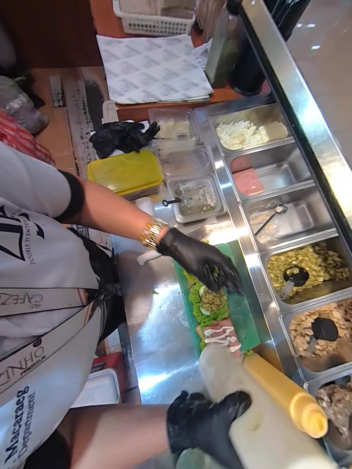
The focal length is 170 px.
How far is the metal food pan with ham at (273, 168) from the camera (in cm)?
63.1
